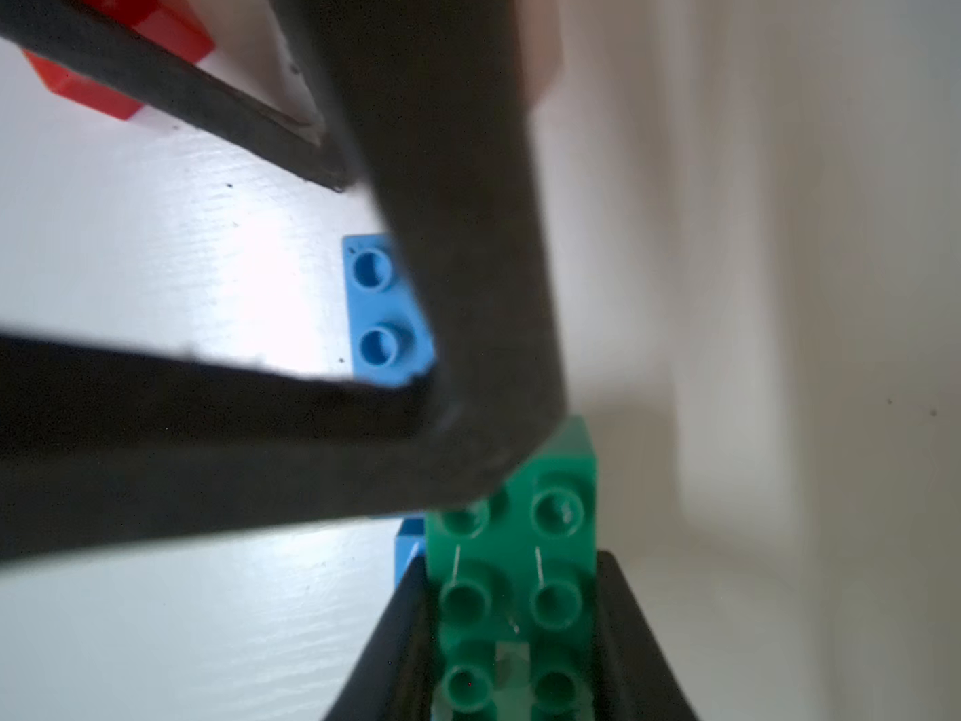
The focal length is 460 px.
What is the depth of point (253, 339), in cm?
12.3
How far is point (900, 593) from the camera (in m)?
0.134
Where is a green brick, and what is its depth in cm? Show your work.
Location: (510, 550)
Edge pixels: (428, 579), (593, 579)
Size in pixels = 593 − 428 = 165 px
Actual size ≈ 2.9 cm
Distance from the camera = focal length × actual size ÷ size in pixels = 460 × 2.9 ÷ 165 = 8.1 cm
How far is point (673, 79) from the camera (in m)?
0.117
